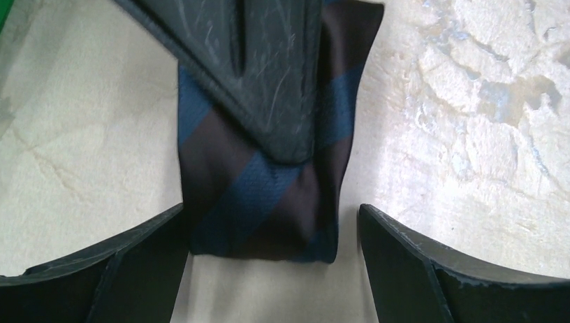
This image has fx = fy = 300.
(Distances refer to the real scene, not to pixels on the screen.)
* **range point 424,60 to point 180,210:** 15.4 centimeters
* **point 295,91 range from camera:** 9.7 centimeters
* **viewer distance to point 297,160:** 10.8 centimeters
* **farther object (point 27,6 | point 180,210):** point 27,6
